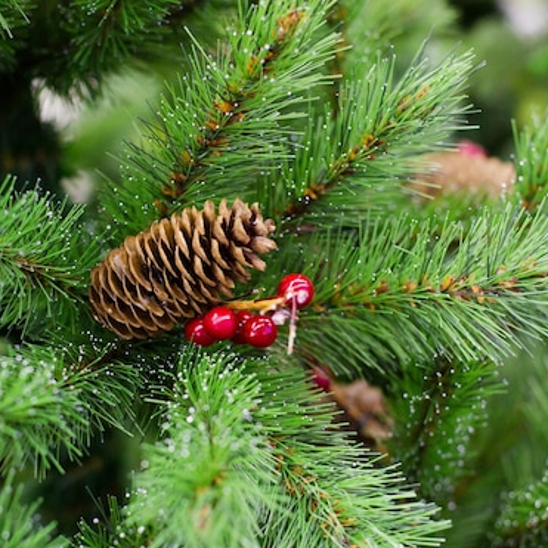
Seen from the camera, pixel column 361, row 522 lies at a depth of 19.4 inches.
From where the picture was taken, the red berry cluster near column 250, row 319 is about 20.9 inches away.
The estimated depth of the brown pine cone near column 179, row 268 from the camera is 20.5 inches.
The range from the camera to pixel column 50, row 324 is 21.5 inches.
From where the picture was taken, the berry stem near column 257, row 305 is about 20.8 inches away.
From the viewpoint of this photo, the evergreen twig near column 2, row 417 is 18.3 inches away.
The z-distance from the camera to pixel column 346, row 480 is 19.9 inches.
